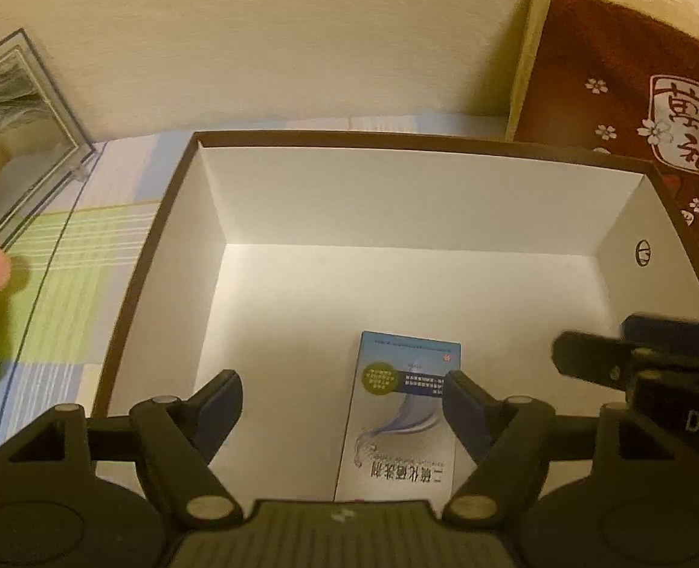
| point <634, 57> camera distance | 24.1 cm |
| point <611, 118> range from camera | 28.8 cm |
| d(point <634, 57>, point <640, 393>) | 25.5 cm |
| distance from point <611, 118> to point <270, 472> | 35.4 cm |
